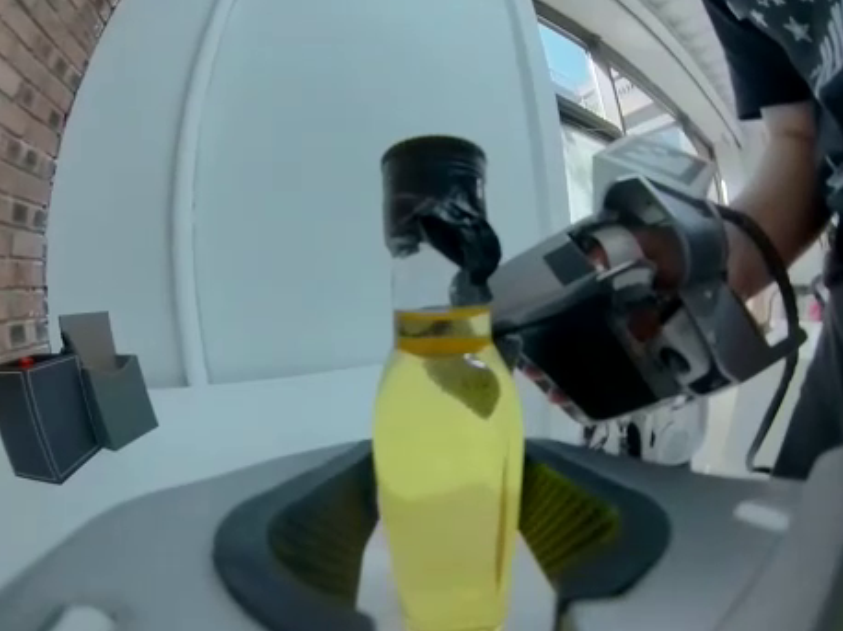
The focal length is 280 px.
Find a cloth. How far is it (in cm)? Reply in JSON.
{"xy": [461, 232], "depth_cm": 8.6}
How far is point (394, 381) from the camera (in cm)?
9.6
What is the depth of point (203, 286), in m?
0.448
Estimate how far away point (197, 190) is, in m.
0.429
